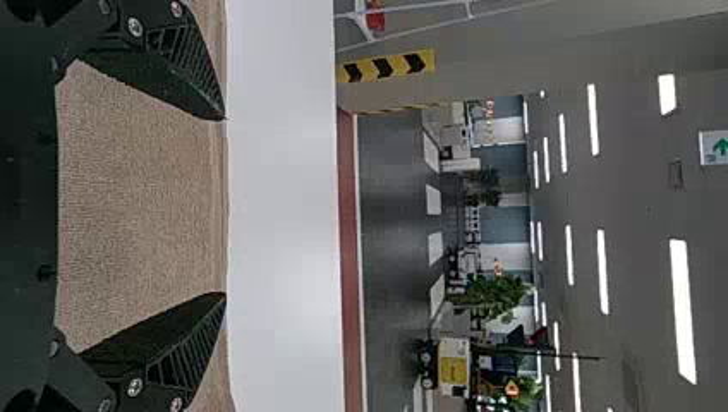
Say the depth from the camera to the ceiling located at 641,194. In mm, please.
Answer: 4181 mm
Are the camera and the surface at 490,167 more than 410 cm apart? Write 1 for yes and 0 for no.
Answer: 1
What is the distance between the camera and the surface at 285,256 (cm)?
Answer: 47.7 cm
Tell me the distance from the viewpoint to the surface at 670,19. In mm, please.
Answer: 1734 mm
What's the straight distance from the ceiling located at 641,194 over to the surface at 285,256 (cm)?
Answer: 488.6 cm
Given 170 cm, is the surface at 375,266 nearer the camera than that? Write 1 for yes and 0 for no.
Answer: 0
